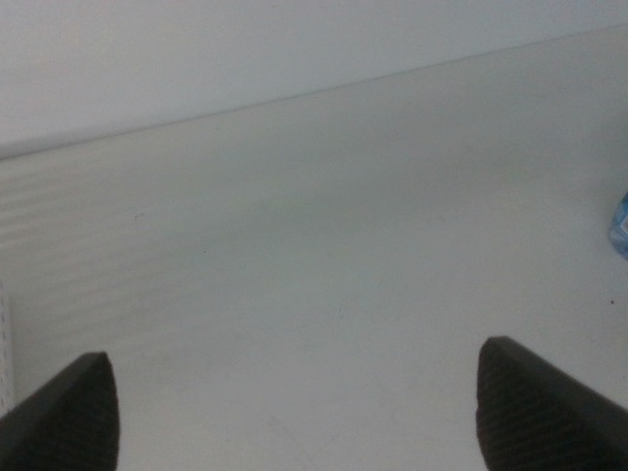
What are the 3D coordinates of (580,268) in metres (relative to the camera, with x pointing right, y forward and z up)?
(0.229, 0.527, -0.029)

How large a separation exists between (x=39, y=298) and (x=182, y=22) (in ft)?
0.944

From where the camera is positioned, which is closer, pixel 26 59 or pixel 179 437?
pixel 179 437

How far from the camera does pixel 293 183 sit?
0.587 m

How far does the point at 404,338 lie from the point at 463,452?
0.095 metres

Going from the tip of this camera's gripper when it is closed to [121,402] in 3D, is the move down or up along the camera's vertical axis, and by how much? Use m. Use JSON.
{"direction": "down", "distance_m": 0.091}

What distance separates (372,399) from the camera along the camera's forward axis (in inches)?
17.21

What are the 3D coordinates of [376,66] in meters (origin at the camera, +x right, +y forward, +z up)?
(0.072, 0.694, 0.197)

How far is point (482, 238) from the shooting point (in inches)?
21.50

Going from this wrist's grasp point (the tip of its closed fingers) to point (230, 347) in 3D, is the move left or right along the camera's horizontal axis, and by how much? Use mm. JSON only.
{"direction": "left", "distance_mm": 63}

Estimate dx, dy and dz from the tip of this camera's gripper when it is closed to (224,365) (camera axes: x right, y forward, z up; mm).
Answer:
(-67, 331, -69)

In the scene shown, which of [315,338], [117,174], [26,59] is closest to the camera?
[315,338]

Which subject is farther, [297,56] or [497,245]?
[297,56]

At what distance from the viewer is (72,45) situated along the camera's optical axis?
0.539m

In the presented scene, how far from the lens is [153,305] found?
48.5cm

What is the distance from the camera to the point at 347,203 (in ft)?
1.877

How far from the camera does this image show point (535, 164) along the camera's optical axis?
0.616 meters

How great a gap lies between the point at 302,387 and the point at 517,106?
0.425 m

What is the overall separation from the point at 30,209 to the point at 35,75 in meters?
0.127

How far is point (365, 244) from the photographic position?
539 millimetres

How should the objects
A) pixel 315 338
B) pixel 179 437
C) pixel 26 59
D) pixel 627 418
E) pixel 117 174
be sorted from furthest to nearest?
pixel 117 174 > pixel 26 59 > pixel 315 338 > pixel 179 437 > pixel 627 418

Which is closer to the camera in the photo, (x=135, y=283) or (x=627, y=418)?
(x=627, y=418)

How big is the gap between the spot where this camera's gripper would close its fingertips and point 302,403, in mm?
327

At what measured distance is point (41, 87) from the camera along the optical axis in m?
0.557

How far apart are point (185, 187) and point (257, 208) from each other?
7.7cm

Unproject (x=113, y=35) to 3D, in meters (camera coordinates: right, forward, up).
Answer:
(-0.188, 0.548, 0.187)

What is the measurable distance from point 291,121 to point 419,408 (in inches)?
13.73
